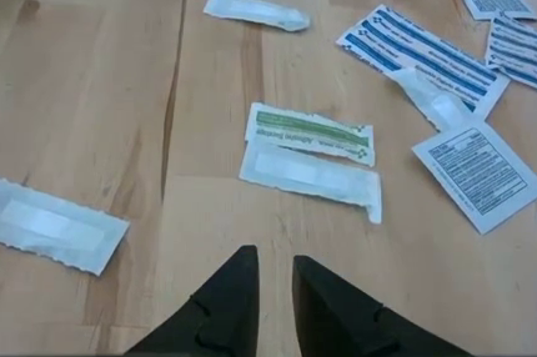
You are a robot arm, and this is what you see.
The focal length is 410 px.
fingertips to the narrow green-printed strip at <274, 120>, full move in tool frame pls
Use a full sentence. Using the gripper's own axes, the move from the fingertips to the narrow green-printed strip at <274, 120> is 7 millimeters to the right, 26 millimeters up and 96 millimeters forward.
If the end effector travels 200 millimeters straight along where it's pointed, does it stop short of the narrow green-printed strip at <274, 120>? No
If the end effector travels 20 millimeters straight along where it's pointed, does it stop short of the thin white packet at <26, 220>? Yes
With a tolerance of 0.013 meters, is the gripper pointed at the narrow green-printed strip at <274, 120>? No
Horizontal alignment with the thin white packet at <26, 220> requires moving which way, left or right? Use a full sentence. From the hand's current position, the thin white packet at <26, 220> is to the left.
